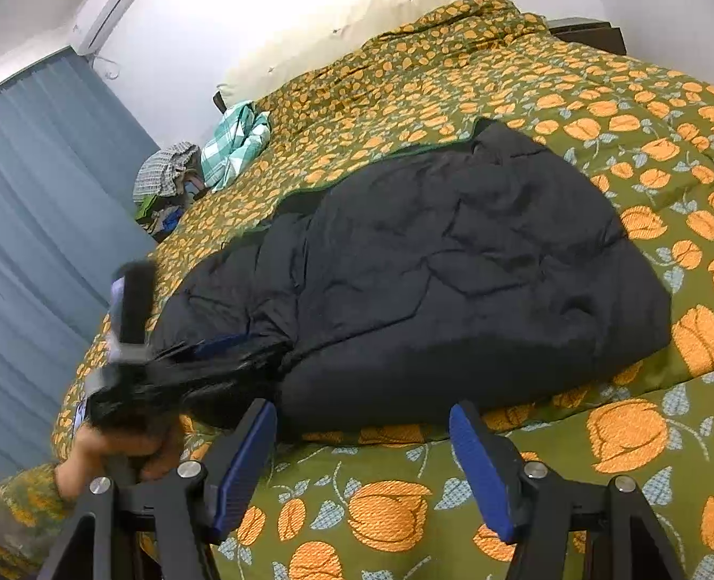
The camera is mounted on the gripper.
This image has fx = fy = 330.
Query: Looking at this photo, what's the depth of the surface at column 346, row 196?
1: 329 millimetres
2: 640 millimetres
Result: 1
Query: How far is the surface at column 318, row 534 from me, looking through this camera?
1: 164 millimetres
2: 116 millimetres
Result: 1
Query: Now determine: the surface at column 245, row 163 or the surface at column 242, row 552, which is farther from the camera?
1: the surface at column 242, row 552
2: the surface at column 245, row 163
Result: 2
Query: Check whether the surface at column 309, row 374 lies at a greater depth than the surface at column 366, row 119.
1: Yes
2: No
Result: 2
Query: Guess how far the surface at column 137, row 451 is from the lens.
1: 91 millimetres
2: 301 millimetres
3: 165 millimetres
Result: 3
